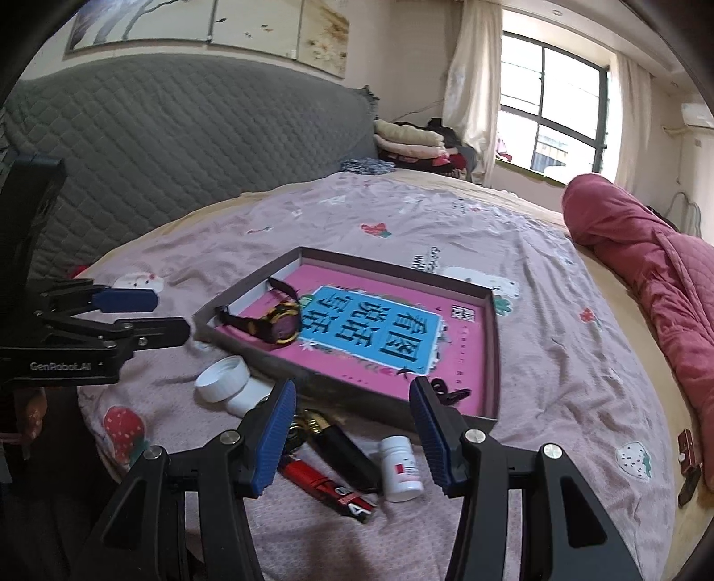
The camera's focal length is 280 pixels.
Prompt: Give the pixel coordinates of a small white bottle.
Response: 400,467

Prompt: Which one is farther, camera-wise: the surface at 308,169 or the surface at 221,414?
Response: My answer is the surface at 308,169.

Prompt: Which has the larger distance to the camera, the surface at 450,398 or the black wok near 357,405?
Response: The camera can't see the black wok from here.

